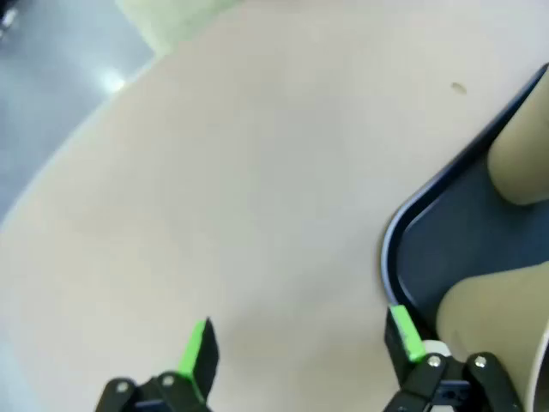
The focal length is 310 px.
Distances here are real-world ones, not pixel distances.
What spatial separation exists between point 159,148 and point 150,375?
21.9 cm

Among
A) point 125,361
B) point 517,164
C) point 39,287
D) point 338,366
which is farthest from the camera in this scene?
point 39,287

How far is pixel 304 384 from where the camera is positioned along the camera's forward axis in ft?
0.732

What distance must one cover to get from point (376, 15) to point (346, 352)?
319 millimetres

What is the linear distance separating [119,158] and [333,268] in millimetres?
238

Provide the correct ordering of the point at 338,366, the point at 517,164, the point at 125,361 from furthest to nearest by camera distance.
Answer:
the point at 125,361 → the point at 338,366 → the point at 517,164

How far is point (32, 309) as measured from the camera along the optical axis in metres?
0.294

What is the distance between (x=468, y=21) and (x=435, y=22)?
1.71 inches

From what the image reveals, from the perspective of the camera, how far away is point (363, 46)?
26.3 cm

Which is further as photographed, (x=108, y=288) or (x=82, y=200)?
(x=82, y=200)

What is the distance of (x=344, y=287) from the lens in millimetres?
231

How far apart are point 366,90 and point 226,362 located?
26.4 centimetres

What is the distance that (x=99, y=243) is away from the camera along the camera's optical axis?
0.933ft

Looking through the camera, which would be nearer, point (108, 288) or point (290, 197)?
point (290, 197)

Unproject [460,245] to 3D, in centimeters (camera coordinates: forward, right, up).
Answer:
(21.6, 14.7, -2.7)

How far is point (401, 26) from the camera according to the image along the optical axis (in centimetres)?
25.9

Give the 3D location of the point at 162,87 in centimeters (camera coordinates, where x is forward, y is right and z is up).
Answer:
(30.2, -11.9, 13.1)

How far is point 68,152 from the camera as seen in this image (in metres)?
0.319

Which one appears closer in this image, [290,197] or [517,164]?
[517,164]

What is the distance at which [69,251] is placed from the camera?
29.3 cm

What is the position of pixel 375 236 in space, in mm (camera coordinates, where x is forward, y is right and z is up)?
(233, 78, -20)

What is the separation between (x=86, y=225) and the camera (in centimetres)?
29.3

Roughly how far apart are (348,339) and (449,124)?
7.82 inches
